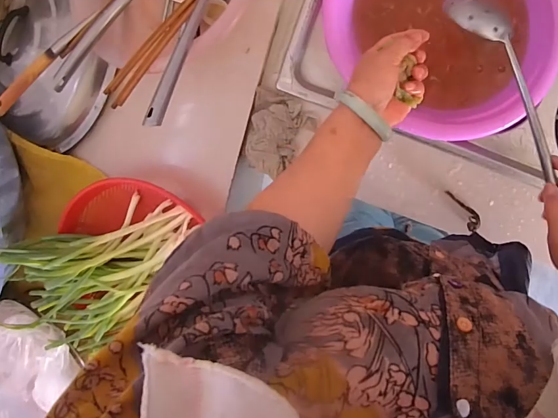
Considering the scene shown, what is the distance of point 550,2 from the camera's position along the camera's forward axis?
1.354 ft

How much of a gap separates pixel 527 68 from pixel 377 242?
343mm

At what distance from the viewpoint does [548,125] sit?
18.70 inches

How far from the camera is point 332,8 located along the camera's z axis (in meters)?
0.502

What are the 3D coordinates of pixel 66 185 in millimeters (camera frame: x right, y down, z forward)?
(-382, -26, 653)

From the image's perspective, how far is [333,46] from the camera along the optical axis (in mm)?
520

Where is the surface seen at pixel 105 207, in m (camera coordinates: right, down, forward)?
(-0.296, 0.006, 0.647)

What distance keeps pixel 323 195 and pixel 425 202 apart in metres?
0.239

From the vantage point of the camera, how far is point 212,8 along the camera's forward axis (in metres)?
0.519

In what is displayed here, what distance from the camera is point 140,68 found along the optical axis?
459 millimetres

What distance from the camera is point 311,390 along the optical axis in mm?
214

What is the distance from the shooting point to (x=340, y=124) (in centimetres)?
39.4

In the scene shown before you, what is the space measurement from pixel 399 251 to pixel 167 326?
0.236m

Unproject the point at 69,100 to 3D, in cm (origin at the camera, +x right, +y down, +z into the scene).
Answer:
(-36.7, -17.0, 61.6)

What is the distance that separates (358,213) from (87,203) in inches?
19.53

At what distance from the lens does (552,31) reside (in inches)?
16.82
